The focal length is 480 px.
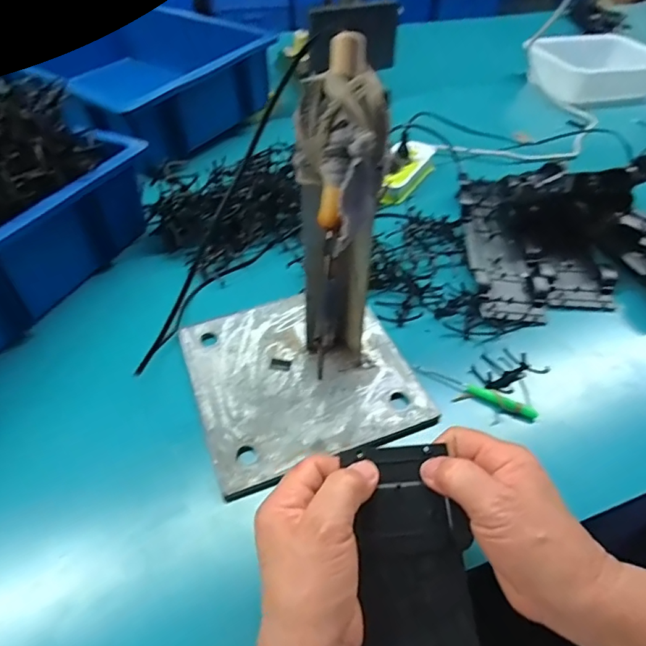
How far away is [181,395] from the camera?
46.0 cm

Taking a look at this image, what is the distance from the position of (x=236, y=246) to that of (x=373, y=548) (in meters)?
0.392

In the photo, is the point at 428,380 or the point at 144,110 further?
the point at 144,110

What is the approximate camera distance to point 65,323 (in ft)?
1.750

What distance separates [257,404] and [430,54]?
1.425 metres

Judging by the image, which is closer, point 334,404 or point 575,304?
point 334,404

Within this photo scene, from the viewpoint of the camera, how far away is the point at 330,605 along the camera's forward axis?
9.94 inches

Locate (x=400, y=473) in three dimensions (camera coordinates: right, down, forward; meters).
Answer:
(0.050, 0.098, 0.311)

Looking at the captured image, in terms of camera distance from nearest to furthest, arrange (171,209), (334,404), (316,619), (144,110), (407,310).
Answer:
1. (316,619)
2. (334,404)
3. (407,310)
4. (171,209)
5. (144,110)

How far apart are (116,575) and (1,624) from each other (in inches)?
2.91

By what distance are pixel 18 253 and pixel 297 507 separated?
0.360 m

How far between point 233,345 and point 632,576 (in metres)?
0.360

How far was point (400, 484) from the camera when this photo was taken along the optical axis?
0.306 metres

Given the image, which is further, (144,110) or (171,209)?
(144,110)

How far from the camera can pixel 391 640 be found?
272mm

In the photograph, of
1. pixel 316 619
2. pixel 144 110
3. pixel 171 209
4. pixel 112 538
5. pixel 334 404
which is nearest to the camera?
pixel 316 619

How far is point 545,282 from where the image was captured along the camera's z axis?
0.522 metres

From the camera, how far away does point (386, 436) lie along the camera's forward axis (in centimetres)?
41.3

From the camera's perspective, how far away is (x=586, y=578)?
0.244 meters

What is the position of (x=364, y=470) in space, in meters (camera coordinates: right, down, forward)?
(0.026, 0.093, 0.303)

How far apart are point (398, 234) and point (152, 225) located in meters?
0.306

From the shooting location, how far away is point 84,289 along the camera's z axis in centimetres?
56.4

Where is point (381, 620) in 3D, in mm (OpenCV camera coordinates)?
(34, 171, 276)
